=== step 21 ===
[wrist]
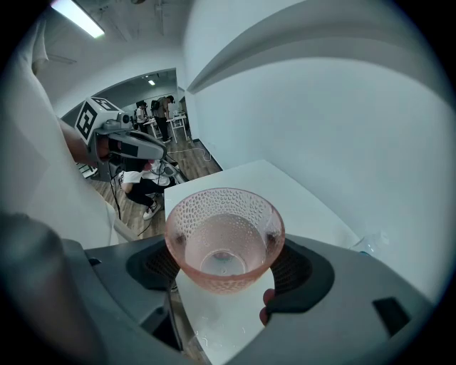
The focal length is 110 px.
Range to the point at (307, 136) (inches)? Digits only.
16.0
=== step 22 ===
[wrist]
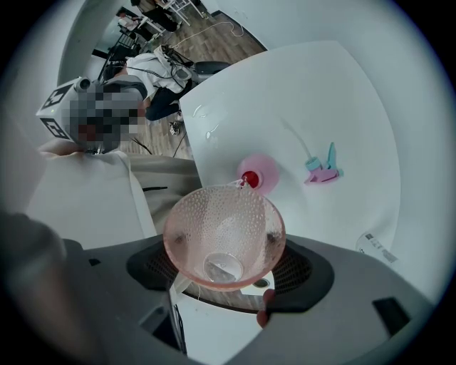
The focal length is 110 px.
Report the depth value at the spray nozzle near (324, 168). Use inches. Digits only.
7.3
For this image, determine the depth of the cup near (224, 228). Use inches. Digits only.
3.5
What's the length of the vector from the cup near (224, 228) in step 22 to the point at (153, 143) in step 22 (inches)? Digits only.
78.5
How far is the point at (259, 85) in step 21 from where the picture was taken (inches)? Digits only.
21.4
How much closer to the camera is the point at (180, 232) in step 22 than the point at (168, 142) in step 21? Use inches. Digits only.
129.6
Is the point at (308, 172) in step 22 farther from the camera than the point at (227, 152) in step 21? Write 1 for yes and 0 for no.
0
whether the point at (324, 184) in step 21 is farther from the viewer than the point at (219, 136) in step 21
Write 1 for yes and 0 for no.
0
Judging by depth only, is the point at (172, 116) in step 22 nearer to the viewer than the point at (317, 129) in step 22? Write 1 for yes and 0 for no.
0
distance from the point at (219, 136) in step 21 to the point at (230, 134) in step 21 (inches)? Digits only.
15.7
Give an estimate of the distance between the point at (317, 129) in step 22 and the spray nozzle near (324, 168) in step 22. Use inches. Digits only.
3.6
